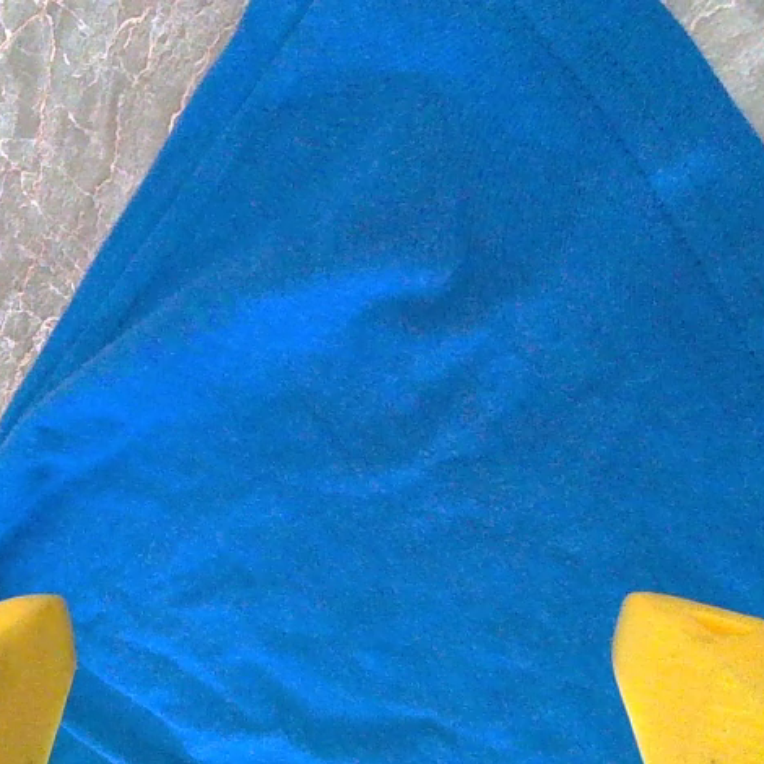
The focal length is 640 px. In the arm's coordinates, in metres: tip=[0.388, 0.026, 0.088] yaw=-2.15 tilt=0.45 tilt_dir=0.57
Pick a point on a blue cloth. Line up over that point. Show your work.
Blue cloth: at (451, 348)
Where the gripper would land: (454, 460)
Offset right in the picture: about -0.001 m
Offset up in the picture: about 0.028 m
Picture right, in the arm's axes = (cos(yaw), sin(yaw)) = (cos(-2.15), sin(-2.15)) = (-0.547, -0.837)
Picture up, in the arm's axes = (-sin(yaw), cos(yaw)) = (0.837, -0.547)
Move = offset right * picture right + offset up * picture up = -0.001 * (-0.547, -0.837) + 0.028 * (0.837, -0.547) = (0.024, -0.014) m
Target = tip + move = (0.388, 0.026) + (0.024, -0.014) = (0.412, 0.012) m
Length of the move = sqrt(0.024^2 + (-0.014)^2) = 0.028 m
Lined up already (within 0.02 m)? 0.028 >= 0.02, so no
